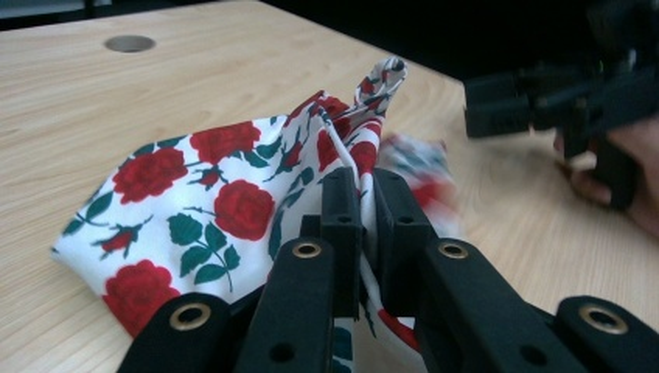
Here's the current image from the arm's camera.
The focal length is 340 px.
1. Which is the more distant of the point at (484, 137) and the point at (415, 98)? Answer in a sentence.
Comparing how far the point at (484, 137) and the point at (415, 98) are from the camera, the farther is the point at (415, 98).
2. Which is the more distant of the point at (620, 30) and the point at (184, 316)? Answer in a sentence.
Comparing how far the point at (620, 30) and the point at (184, 316) are from the camera, the farther is the point at (620, 30).
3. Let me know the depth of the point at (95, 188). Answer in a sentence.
Seen from the camera, the point at (95, 188) lies at a depth of 8.3 inches.
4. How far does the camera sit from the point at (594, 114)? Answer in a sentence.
Looking through the camera, the point at (594, 114) is about 8.0 inches away.
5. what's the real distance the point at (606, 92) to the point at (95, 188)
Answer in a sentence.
The actual distance between the point at (606, 92) and the point at (95, 188) is close to 12.5 inches.
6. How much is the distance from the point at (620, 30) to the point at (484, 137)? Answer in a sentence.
The actual distance between the point at (620, 30) and the point at (484, 137) is close to 4.0 inches.
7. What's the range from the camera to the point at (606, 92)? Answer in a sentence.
Along the camera's viewing axis, the point at (606, 92) is 7.9 inches out.
